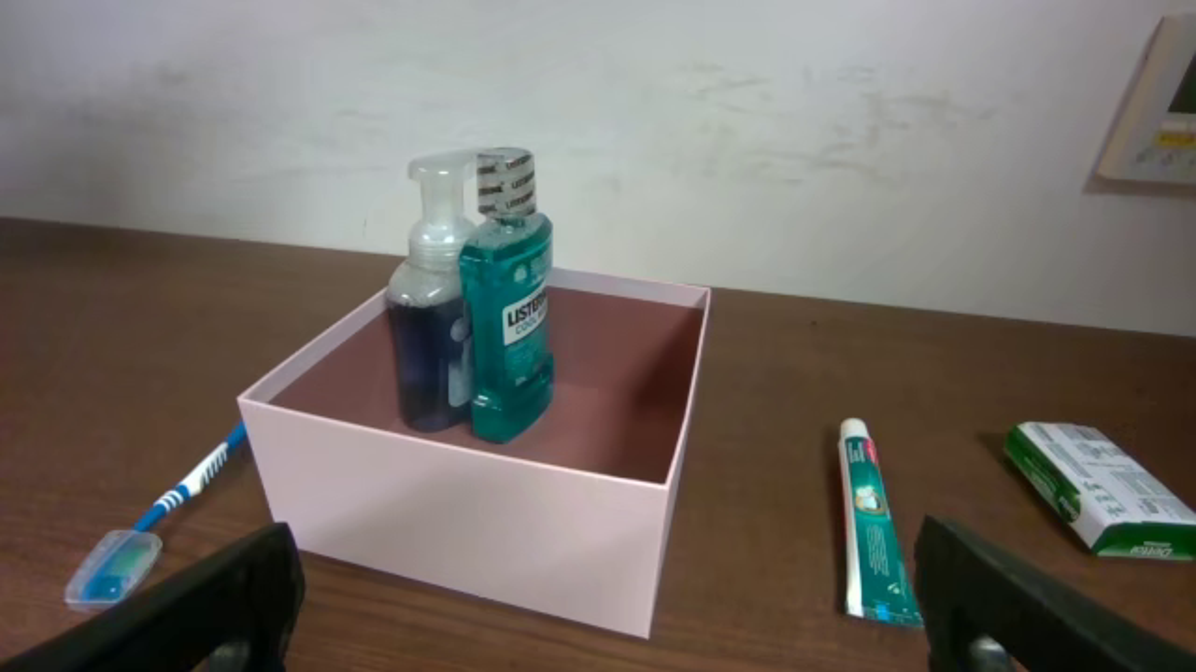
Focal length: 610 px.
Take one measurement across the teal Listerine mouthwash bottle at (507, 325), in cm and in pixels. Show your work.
Real size ≈ 17.7 cm
Edges: (505, 148), (509, 439)
Size in the image = √((509 − 505)² + (439 − 148)²) = 291 px
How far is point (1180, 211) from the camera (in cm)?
52.1
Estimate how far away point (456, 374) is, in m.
0.374
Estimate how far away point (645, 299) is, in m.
0.399
